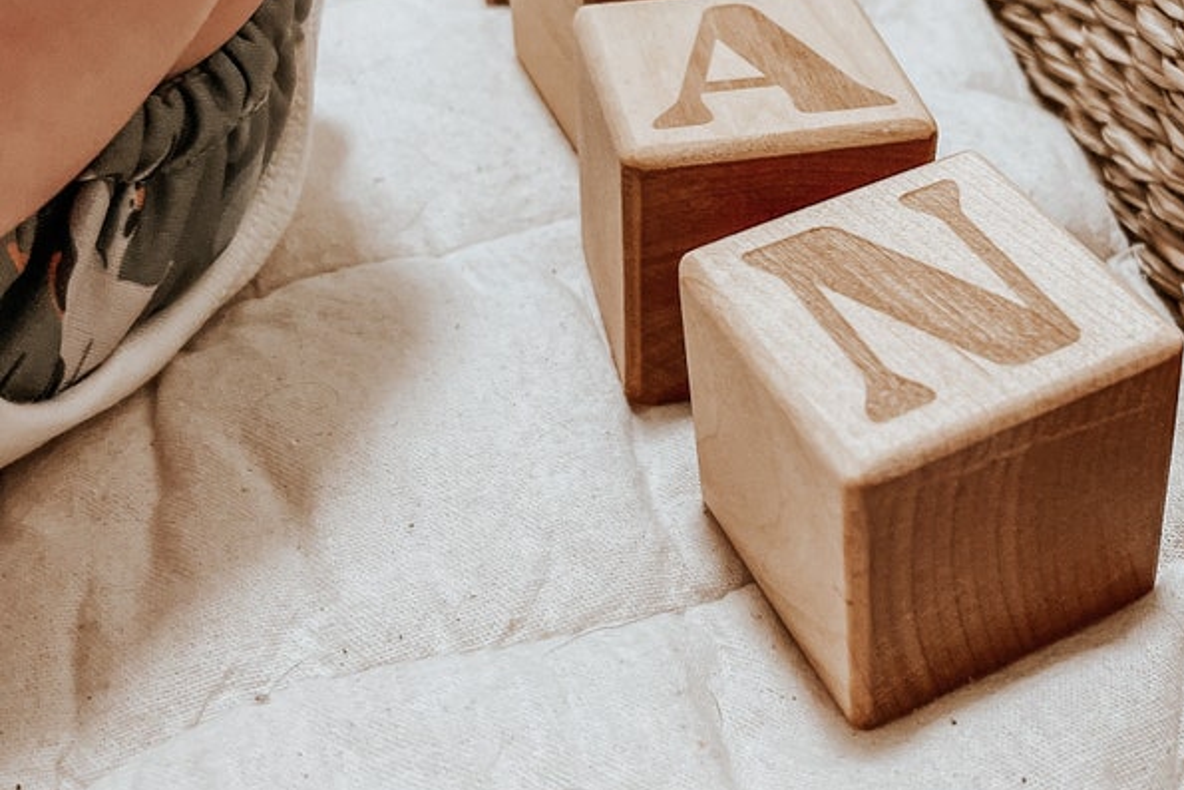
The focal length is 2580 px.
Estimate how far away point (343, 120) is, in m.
0.341
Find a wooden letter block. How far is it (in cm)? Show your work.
Location: (930, 430)
Edge pixels: (846, 194), (1009, 657)
Size in the image = √((1009 − 846)² + (657 − 194)²) = 491 px
Physical size ≈ 5.2 cm
Depth = focal length × physical size ÷ size in the image = 2580 × 5.2 ÷ 491 = 27.3 cm
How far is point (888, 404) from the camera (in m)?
0.265
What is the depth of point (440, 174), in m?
0.335
